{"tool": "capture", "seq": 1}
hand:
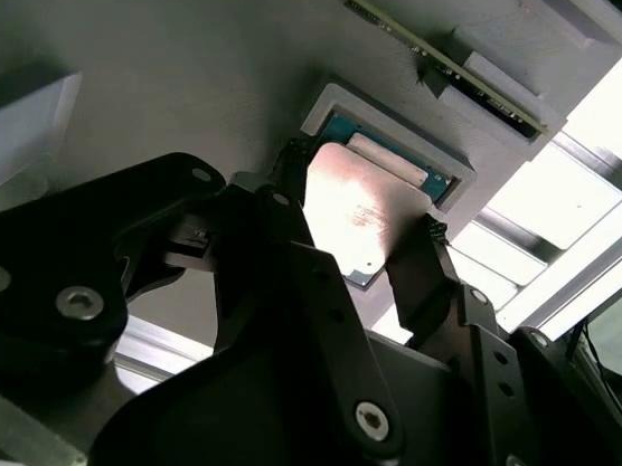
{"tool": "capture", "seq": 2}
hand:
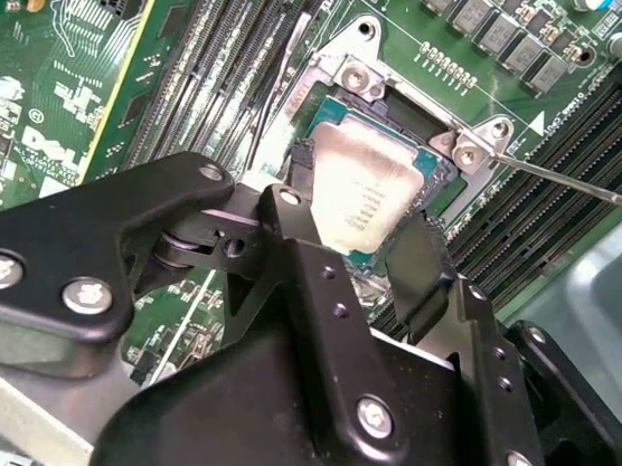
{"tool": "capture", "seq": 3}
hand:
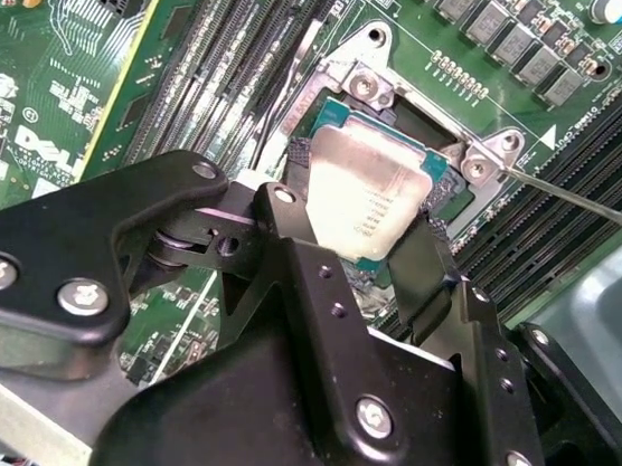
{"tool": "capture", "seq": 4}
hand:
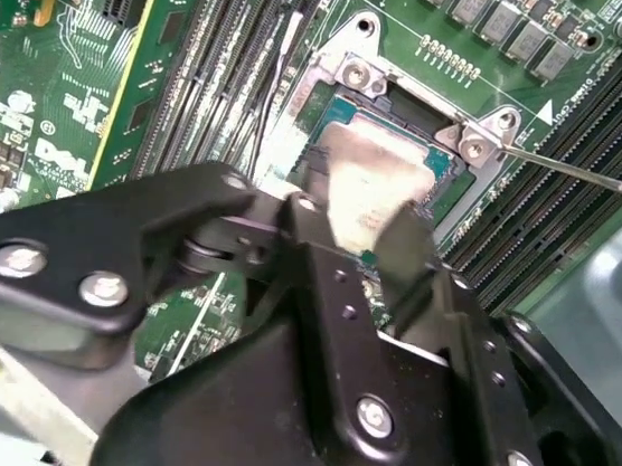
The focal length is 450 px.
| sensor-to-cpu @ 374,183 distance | 15.4 cm |
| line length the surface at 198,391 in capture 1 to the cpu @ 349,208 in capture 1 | 9.2 cm |
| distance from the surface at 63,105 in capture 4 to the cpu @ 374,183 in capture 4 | 11.4 cm |
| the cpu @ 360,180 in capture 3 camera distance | 14.3 cm |
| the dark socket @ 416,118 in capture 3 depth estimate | 14.2 cm |
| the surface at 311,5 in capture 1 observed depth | 12.8 cm |
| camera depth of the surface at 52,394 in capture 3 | 5.9 cm |
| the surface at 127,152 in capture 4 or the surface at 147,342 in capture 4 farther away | the surface at 147,342 in capture 4 |
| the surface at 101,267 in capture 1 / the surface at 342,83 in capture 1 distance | 9.5 cm |
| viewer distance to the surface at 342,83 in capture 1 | 13.8 cm |
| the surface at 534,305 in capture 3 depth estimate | 17.6 cm |
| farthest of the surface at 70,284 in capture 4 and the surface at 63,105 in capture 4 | the surface at 63,105 in capture 4 |
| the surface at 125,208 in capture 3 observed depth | 8.2 cm |
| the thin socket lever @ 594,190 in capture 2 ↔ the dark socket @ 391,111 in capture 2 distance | 6.6 cm |
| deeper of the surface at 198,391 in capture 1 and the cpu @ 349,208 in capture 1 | the cpu @ 349,208 in capture 1 |
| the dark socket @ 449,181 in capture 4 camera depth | 15.6 cm |
